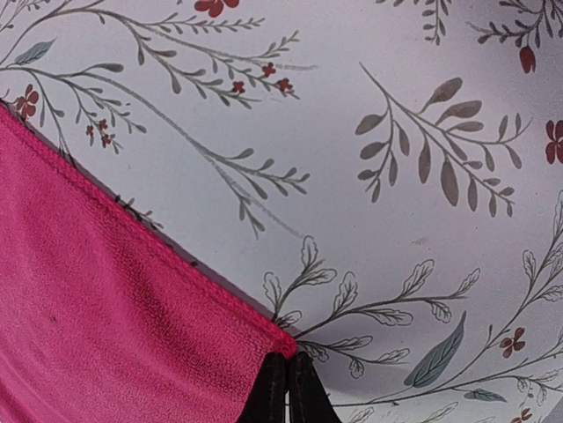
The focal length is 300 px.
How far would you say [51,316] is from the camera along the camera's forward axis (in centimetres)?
10.3

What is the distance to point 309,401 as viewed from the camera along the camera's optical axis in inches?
2.49

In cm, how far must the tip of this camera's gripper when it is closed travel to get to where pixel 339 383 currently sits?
2.3

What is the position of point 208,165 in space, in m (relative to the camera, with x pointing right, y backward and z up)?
(-0.022, -0.087, 0.013)

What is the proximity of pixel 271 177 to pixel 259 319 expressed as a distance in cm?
4.5

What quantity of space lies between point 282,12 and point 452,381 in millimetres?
144

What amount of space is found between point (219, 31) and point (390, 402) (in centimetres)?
14.4

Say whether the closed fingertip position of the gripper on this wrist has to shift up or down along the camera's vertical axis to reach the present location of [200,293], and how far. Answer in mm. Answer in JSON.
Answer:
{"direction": "up", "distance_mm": 25}

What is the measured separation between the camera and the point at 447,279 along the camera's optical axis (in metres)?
0.086

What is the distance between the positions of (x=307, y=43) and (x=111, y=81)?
6.6 centimetres

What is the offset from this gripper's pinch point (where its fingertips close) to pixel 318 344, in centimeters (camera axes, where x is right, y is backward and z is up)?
(1.0, 0.0, 0.7)

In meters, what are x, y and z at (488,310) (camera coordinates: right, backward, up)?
(0.074, -0.086, -0.036)

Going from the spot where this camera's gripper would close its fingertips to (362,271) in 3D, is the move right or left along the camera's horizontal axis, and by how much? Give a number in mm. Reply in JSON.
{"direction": "right", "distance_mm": 23}

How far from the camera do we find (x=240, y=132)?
8.4 centimetres

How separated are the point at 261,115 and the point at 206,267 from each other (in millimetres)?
50

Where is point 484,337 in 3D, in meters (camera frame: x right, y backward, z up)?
(0.076, -0.088, -0.048)

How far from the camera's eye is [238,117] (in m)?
0.084

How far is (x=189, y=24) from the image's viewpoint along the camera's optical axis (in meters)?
0.080

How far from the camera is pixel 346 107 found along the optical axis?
0.080 meters

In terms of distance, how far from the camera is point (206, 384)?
97 mm

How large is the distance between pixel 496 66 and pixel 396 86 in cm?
3.9

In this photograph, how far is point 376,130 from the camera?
8.1 cm
